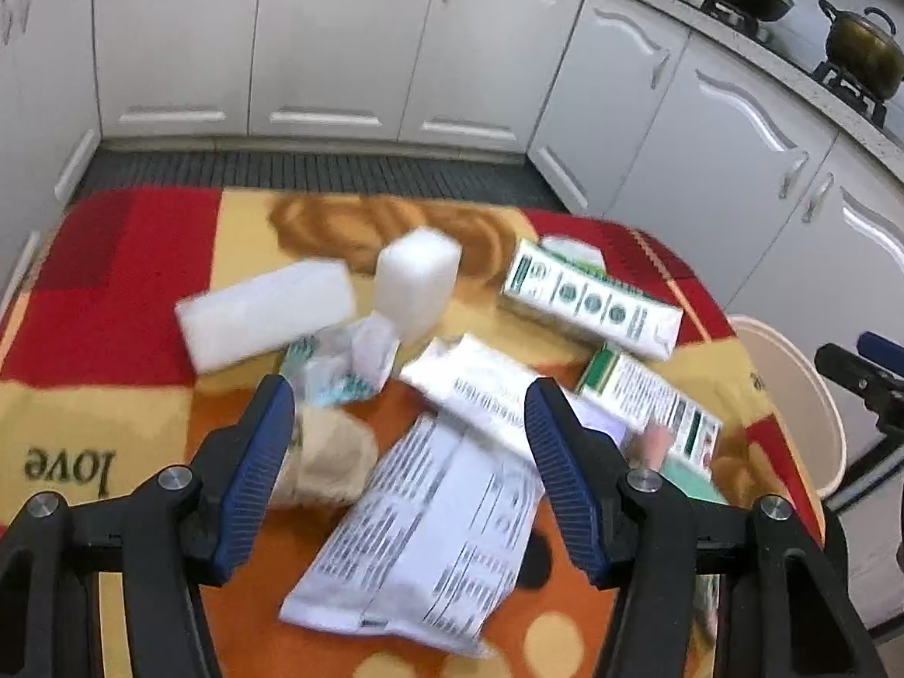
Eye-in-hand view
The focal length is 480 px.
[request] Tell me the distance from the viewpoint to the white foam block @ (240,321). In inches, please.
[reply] 8.5 inches
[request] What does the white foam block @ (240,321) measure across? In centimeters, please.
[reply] 3.7 centimeters
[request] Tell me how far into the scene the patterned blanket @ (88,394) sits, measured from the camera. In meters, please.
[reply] 0.212 meters
